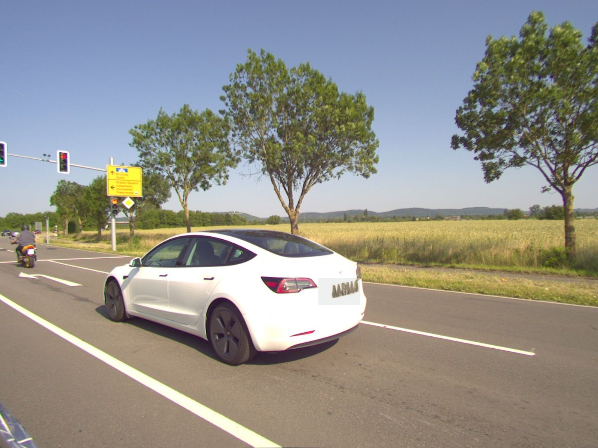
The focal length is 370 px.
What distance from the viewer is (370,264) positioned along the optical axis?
3.75 meters

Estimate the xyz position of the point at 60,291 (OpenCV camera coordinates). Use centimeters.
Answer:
(-562, 154, 865)

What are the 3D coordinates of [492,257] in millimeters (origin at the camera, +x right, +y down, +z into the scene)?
(8399, 1407, 16458)

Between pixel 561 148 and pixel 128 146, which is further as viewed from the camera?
pixel 128 146

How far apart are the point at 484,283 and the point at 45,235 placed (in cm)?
4538

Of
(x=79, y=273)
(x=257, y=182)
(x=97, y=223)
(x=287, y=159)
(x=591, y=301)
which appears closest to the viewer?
(x=591, y=301)

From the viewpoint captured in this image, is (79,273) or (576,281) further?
(79,273)

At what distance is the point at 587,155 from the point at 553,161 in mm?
2090

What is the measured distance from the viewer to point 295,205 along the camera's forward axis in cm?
2518

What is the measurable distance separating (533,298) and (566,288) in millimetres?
2091

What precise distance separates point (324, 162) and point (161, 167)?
61.1 feet

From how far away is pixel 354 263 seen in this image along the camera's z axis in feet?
12.3

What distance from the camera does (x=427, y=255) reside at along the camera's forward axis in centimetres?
1848

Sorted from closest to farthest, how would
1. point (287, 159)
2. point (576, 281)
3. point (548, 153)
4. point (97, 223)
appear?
point (576, 281) < point (548, 153) < point (287, 159) < point (97, 223)

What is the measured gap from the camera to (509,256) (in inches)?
629

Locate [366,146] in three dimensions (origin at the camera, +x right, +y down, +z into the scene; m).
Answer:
(4.84, -5.44, 26.83)

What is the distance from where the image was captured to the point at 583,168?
47.6 feet

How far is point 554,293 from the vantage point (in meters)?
8.34

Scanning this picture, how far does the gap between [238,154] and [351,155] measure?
7.90 m

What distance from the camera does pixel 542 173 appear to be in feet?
51.5

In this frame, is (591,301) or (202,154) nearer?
(591,301)

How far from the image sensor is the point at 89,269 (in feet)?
45.8

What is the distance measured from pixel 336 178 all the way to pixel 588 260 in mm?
12093
